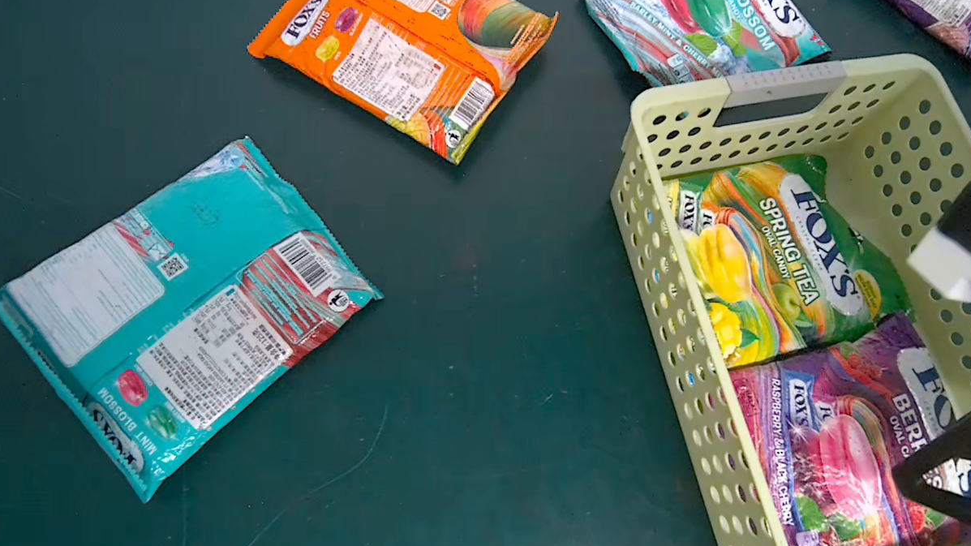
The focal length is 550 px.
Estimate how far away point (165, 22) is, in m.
0.367
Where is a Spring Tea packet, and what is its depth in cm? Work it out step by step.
Location: (783, 255)
Endpoints: (758, 162), (820, 347)
Span in the image = √((820 - 758)² + (347 - 162)²) = 195 px
Physical span ≈ 12.3 cm
Depth = focal length × physical span / span in the image = 550 × 12.3 / 195 = 34.7 cm
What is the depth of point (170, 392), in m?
0.278
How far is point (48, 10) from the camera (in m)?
0.357
